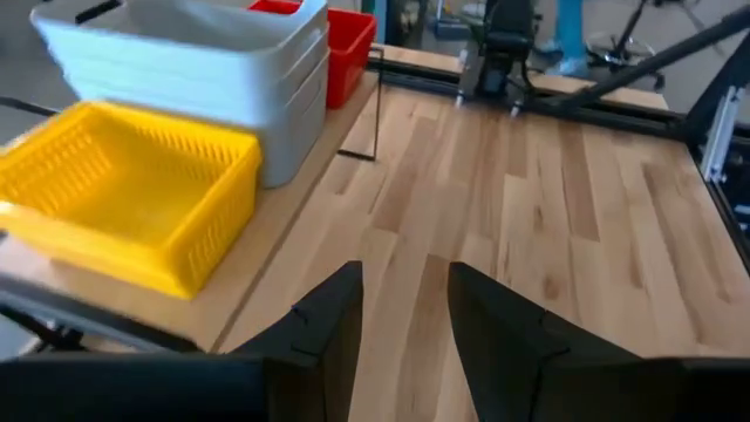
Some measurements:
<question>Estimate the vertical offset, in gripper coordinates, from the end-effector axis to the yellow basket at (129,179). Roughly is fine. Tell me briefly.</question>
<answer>It's 27 mm down.</answer>
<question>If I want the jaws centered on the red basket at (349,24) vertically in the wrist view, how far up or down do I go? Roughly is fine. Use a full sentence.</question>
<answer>Seen from the wrist camera, the red basket at (349,24) sits off the gripper axis vertically, at 116 mm up.</answer>
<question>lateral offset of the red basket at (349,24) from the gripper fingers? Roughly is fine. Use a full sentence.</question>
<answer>Relative to the jaws, the side-to-side position of the red basket at (349,24) is 45 mm left.</answer>
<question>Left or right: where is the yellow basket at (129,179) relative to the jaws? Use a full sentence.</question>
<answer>Relative to the gripper, the yellow basket at (129,179) is on the left.</answer>
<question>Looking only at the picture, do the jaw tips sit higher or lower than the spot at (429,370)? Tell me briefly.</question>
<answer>The jaw tips are higher in the picture.</answer>
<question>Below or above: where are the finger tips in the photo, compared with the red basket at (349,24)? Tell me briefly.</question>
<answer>In the photo, the finger tips are below the red basket at (349,24).</answer>
